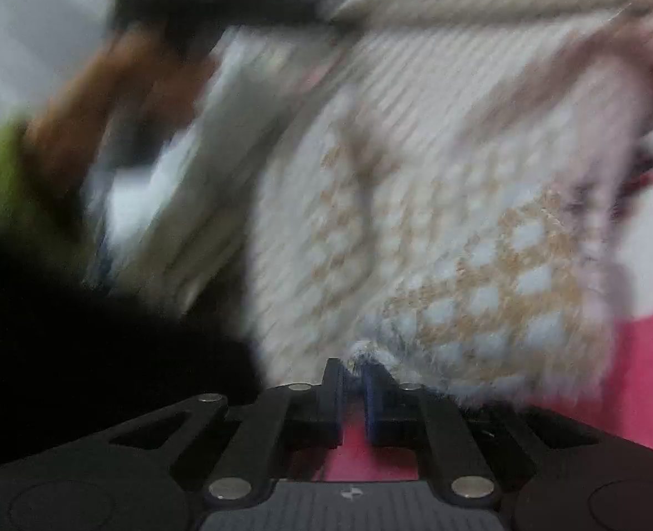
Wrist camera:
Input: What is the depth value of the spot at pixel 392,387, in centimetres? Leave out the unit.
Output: 9.8
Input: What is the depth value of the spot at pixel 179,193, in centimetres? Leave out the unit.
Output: 29.5
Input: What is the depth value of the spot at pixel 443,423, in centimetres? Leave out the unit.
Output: 7.6
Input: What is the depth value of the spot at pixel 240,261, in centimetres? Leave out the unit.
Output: 31.2
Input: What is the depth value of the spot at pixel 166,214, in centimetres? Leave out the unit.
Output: 29.9
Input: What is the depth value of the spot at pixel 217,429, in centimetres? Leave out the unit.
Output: 8.1
